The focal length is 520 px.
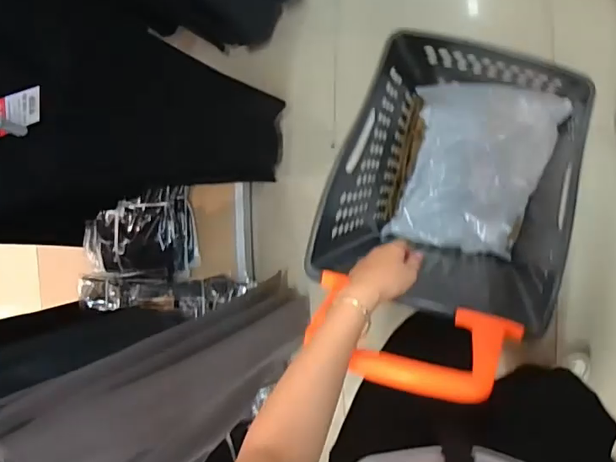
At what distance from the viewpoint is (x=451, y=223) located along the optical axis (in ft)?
3.735

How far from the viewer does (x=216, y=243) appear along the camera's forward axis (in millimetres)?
1545

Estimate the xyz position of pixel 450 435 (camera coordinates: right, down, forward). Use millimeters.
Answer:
(144, 215, 501)

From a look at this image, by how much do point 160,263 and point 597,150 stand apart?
51.64 inches

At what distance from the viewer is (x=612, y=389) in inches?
45.08

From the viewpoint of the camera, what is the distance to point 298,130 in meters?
1.490

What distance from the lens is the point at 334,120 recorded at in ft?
4.872

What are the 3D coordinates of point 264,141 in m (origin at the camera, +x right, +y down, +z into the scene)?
(-0.117, -0.227, 1.315)

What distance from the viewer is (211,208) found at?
1553 mm

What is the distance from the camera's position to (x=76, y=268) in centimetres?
168.5

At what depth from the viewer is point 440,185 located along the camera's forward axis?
1.153m

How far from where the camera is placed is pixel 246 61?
1535 millimetres

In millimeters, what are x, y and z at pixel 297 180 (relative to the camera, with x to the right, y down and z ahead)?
(-32, -147, 1535)
